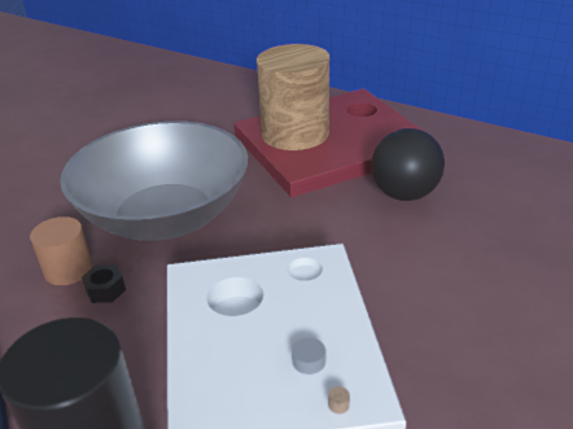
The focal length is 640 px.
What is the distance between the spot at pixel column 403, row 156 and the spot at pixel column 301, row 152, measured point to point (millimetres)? ~82 mm.
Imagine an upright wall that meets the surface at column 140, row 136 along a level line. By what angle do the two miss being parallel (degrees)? ~21 deg.
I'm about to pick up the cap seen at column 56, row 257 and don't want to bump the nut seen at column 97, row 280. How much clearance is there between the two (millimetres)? ~8 mm.
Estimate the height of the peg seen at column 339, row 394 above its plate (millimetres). ~6 mm.
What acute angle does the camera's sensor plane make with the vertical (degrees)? ~35 deg.
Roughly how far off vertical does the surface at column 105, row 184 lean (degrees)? ~41 deg.
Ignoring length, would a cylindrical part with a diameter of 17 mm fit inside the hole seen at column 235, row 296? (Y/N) Y.
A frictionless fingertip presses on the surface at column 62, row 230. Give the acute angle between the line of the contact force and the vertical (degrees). ~0 deg.
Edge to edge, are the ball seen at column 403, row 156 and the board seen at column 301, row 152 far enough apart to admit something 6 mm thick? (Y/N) Y.
